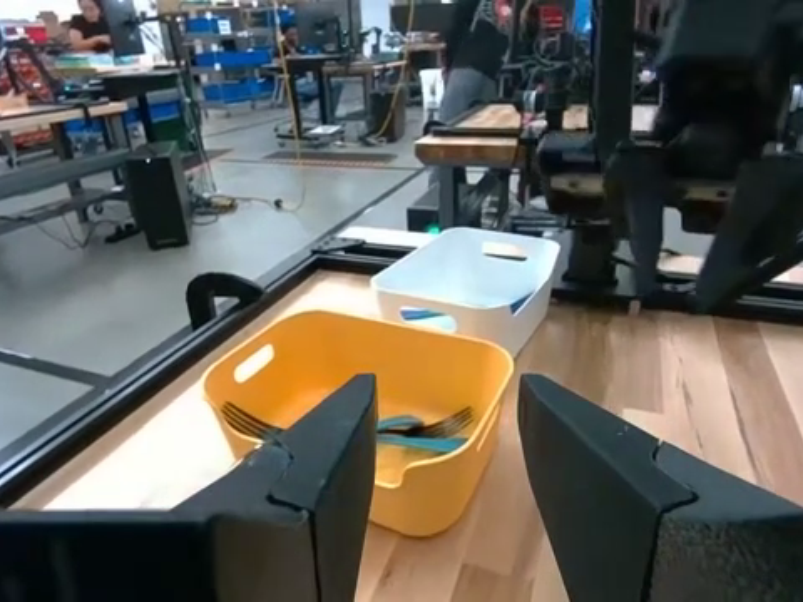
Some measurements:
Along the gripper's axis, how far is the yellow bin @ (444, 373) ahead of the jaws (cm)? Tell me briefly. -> About 29.2 cm along the axis.
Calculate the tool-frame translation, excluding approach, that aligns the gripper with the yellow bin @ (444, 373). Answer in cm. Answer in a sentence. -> Move the gripper 2.0 cm right and 14.4 cm down.
